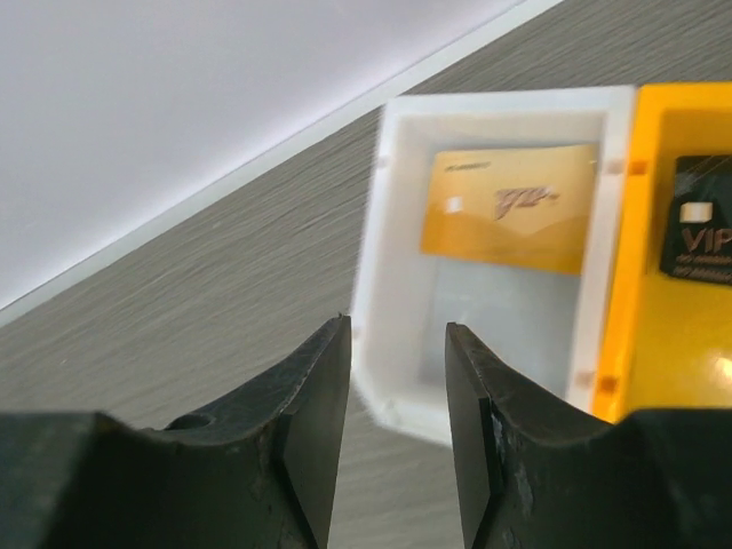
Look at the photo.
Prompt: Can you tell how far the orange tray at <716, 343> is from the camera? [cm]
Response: 23.0

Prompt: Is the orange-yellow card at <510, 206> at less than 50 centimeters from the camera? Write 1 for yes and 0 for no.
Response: 1

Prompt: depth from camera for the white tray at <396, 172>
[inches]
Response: 10.2

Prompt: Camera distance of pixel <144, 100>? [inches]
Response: 12.9

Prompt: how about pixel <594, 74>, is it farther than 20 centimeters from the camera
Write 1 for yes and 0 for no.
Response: 1

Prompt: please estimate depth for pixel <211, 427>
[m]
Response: 0.071

